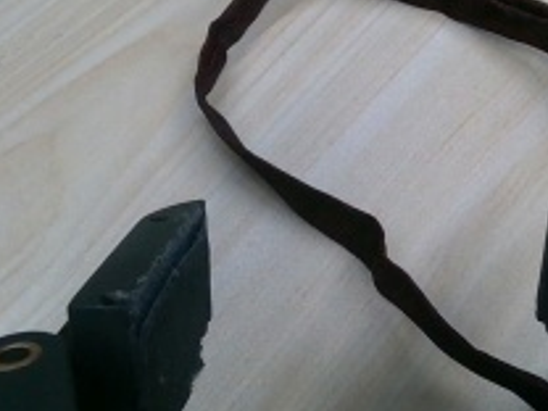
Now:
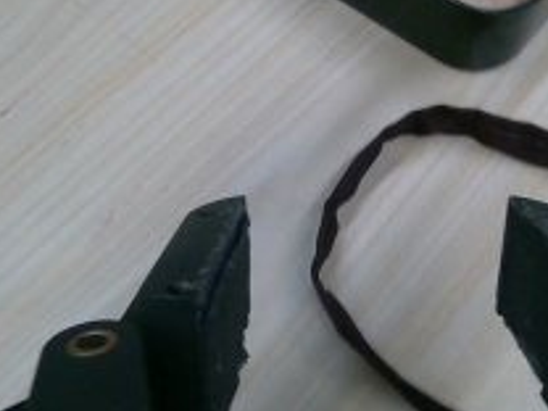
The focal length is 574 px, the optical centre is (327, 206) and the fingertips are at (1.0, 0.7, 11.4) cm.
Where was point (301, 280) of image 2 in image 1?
[189, 109]
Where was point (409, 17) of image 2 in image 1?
out of view
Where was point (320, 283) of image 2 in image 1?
[206, 104]
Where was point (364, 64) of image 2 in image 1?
out of view
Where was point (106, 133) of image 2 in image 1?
out of view
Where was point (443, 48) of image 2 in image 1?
out of view
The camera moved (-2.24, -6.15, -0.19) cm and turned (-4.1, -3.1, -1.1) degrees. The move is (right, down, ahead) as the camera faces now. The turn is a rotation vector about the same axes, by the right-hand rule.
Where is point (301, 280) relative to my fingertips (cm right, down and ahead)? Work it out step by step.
In image 1: (189, 109)
Lens distortion: small
Without the rotation = (189, 109) rotated by (4.1, 3.1, 1.1) degrees = (222, 65)
Disparity in y = 65 − 280 = -215 px
Pixels from centre = 65 − 206 = -141 px
Depth = (focal length × move down − pixels from centre × move ahead) / disparity = (574 × (-6.15) − (-141) × (-0.19)) / (-215) = (-3530.1 − 26.79) / (-215) = -3556.89 / (-215) = 16.5 cm
Right of the camera = (x − centre x) × depth / focal length = (301 − 327) × 16.5 / 574 = -0.7 cm
Down from the camera = (y − centre y) × depth / focal length = (280 − 206) × 16.5 / 574 = 2.1 cm
From the fingertips = (right, down, depth) − fingertips = (-0.7, 2.1, 16.5) − (1.0, 0.7, 11.4) = (-1.7, 1.4, 5.1) cm
Between the fingers? no
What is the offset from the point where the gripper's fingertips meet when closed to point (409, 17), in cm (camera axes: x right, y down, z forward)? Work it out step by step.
In image 1: out of view, so can't triangulate
Depth ≈ 18.0 cm
Right of the camera = (x − centre x) × depth / focal length = (409 − 327) × 18.0 / 574 = 2.6 cm
Down from the camera = (y − centre y) × depth / focal length = (17 − 206) × 18.0 / 574 = -5.9 cm
From the fingertips = (right, down, depth) − fingertips = (2.6, -5.9, 18.0) − (1.0, 0.7, 11.4) = (1.6, -6.6, 6.6) cm
Between the fingers? no
